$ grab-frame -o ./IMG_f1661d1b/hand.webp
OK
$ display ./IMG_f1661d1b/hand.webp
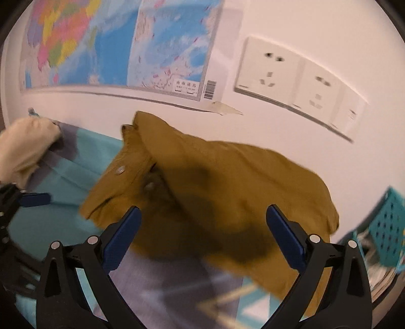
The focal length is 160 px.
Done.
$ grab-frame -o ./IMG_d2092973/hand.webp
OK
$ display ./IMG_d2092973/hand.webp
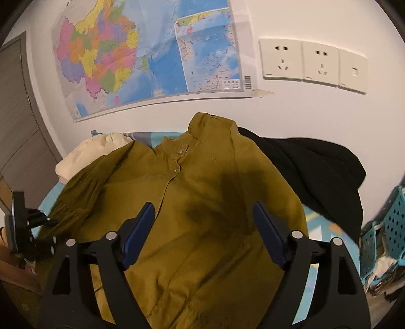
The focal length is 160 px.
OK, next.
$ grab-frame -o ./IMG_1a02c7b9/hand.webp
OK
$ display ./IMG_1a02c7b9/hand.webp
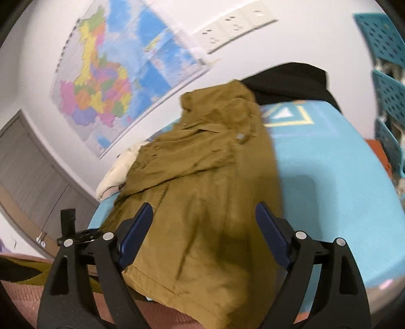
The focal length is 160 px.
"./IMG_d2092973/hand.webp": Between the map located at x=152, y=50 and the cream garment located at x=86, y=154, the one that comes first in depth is the map.
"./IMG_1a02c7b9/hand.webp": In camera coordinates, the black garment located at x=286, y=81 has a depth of 30 cm.
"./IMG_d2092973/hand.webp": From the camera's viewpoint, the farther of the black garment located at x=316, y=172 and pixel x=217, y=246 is the black garment located at x=316, y=172.
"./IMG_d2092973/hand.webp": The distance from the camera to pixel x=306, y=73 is 22 cm.
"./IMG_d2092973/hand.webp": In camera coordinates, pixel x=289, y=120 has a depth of 29 cm.
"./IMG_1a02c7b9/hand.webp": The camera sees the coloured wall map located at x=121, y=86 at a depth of 53 cm.
